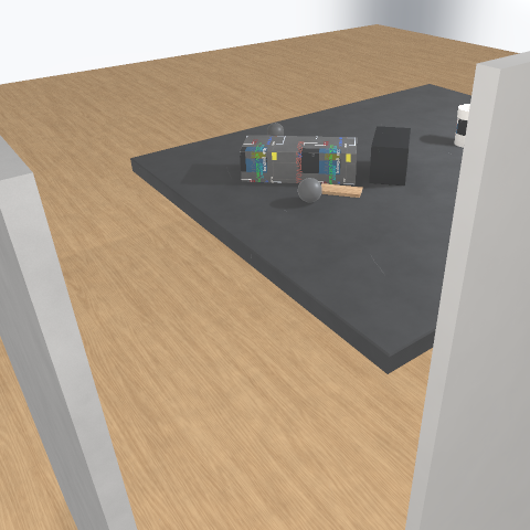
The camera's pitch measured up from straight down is 57 deg.
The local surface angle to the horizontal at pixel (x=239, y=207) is 0 deg.
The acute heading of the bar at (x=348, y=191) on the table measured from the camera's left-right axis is 17 deg.
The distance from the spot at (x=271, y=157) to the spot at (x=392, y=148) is 8.1 in.
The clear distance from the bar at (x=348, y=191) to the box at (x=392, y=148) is 1.2 in.
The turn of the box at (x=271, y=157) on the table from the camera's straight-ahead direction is 80 deg.
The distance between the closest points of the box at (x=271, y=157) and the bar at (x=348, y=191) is 0.3 in.
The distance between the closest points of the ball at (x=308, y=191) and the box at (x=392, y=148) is 4.1 in.
